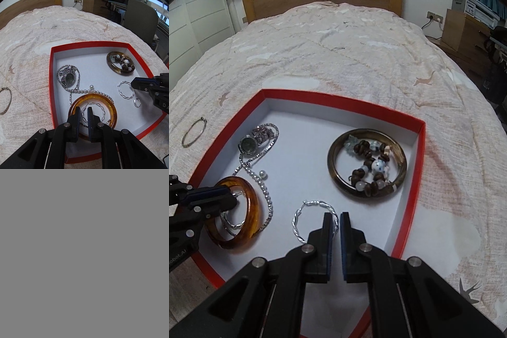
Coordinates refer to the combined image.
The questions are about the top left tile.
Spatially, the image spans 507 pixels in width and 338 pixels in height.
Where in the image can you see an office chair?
(141, 17)

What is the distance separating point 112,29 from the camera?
262 mm

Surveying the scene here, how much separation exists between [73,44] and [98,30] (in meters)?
0.194

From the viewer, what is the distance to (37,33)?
270mm

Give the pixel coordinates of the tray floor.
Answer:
(126, 90)

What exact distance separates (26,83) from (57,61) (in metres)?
0.087

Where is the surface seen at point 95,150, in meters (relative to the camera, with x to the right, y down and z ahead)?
(0.017, 0.101, 0.092)

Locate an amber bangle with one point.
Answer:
(114,111)

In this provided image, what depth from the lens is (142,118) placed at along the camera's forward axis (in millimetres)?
120

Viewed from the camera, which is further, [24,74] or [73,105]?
[24,74]

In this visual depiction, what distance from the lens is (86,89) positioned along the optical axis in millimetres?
145

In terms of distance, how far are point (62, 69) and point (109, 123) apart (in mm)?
138

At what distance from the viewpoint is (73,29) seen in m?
0.266

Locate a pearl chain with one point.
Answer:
(89, 91)

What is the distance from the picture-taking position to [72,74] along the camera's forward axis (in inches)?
5.72

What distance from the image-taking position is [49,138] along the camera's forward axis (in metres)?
0.058

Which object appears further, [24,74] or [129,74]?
[129,74]

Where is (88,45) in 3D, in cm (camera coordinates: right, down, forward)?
(0.9, -9.1, 17.2)

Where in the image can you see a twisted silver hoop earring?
(101, 107)

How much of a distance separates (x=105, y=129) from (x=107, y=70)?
131 mm

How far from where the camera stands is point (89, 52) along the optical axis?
187 mm

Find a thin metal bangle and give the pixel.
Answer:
(3, 98)

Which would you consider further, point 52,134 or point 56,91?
point 56,91
